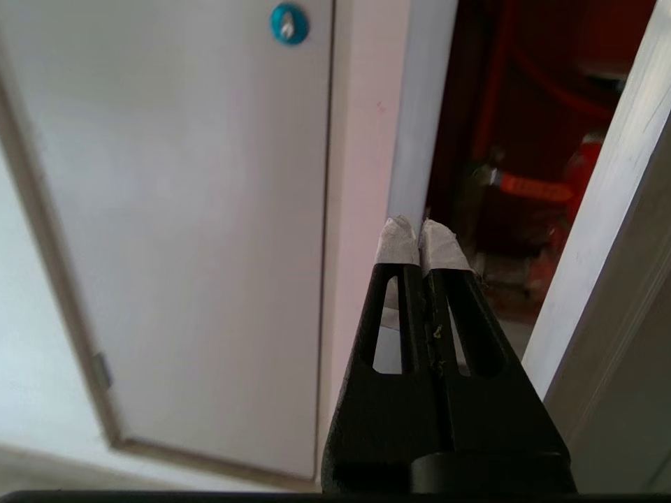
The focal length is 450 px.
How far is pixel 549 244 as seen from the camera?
0.55m

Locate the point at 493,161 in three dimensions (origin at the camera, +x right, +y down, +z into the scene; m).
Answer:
(0.178, -0.101, 0.497)

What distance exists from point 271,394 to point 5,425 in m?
0.78

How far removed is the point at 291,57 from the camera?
0.63 m

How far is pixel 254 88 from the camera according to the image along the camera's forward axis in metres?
0.67

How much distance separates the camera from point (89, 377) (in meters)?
1.08

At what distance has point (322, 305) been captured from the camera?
2.767ft

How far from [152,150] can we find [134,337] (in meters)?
0.45

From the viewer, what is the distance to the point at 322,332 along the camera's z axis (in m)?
0.88

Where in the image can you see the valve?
(583, 175)

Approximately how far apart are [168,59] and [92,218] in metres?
0.35

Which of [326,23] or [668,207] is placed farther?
[326,23]

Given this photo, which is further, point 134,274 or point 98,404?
point 98,404

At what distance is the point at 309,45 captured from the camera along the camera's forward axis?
24.32 inches

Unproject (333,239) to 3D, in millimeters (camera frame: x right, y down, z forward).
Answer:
(-3, -20, 765)

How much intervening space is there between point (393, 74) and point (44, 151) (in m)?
0.62

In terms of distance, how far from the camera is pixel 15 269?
937 mm

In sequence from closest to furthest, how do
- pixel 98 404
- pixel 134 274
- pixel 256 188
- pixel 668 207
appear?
pixel 668 207 < pixel 256 188 < pixel 134 274 < pixel 98 404
